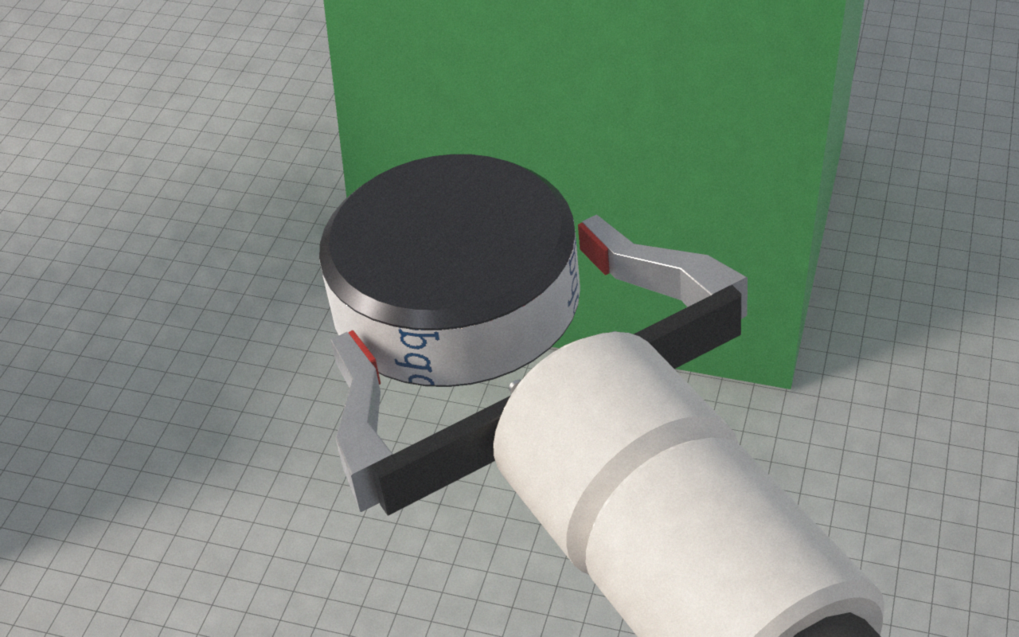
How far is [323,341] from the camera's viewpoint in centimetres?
161.2

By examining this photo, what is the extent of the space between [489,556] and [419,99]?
0.408 metres

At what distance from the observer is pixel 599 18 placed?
131.9cm

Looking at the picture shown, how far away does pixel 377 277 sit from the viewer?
1.691ft

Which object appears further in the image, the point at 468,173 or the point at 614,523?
the point at 468,173

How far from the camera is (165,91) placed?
1.930m

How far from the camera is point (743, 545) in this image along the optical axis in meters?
0.414

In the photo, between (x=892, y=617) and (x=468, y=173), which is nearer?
(x=468, y=173)

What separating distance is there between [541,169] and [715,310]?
950mm

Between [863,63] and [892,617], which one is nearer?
[892,617]

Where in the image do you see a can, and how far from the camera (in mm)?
(452,268), 515 mm

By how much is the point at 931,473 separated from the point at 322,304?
62.4 cm

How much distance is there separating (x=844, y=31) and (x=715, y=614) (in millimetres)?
987

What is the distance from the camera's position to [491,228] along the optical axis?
0.527m

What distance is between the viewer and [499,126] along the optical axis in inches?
56.04

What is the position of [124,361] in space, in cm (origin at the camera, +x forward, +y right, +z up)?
(159.7, -38.2, -4.3)

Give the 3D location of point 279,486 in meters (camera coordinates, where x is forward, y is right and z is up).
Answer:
(1.475, -0.211, -0.153)

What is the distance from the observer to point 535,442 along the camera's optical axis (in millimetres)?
459
